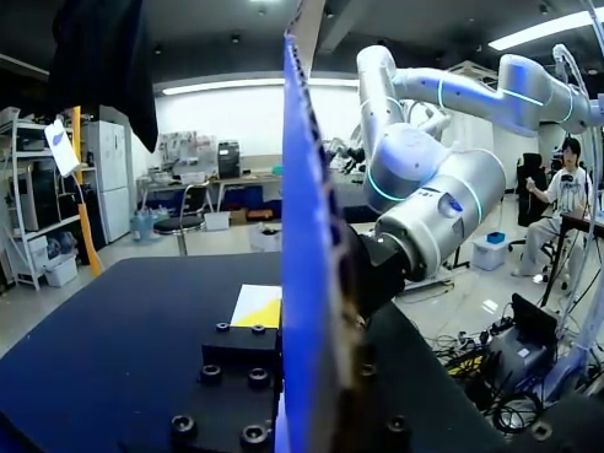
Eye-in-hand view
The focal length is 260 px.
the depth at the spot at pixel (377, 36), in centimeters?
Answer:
It's about 362.5 cm away.
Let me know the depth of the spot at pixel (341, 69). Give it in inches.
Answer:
Around 162.5 in.
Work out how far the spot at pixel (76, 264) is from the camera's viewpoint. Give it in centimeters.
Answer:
Somewhere near 232.2 cm.
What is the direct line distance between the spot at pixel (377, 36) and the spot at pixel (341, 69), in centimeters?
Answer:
Close to 97.4 cm.
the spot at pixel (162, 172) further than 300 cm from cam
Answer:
yes
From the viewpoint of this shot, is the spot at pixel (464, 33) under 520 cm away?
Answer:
yes
